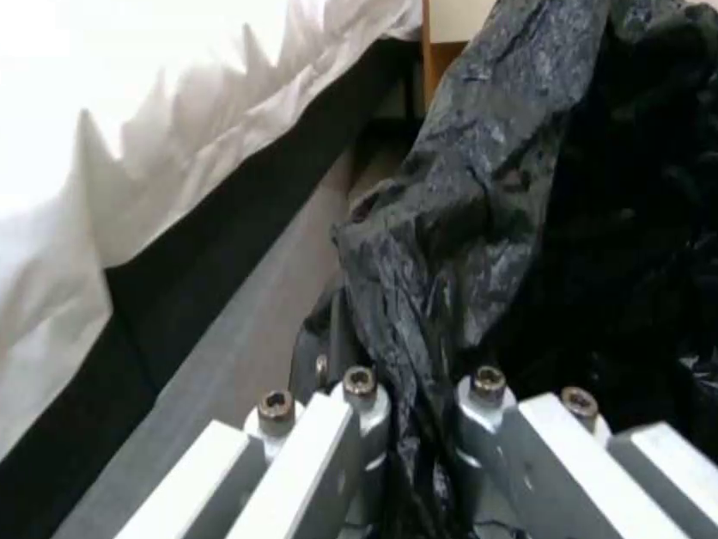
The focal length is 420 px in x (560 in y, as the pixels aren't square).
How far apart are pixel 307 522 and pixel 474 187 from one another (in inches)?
3.06

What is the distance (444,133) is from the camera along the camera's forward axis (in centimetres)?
12.6

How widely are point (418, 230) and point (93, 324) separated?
0.247 metres

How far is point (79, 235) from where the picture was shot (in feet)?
0.782

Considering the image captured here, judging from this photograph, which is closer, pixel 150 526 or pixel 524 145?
pixel 150 526

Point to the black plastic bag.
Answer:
(461, 215)

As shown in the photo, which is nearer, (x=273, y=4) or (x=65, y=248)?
(x=65, y=248)

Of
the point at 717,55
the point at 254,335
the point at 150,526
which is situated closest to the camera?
the point at 150,526

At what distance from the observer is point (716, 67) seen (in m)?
0.151

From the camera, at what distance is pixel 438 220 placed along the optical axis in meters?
0.111

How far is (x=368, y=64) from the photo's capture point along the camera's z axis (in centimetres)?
75.2

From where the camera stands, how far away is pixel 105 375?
32.2 cm

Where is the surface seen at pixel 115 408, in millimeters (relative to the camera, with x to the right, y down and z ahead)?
(-200, 86, 338)

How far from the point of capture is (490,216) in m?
0.115

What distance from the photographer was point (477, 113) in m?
0.125

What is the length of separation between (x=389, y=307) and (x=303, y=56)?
43.5cm

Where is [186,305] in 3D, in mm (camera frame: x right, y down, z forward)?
(-167, 26, 402)

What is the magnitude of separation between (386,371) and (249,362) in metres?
0.419
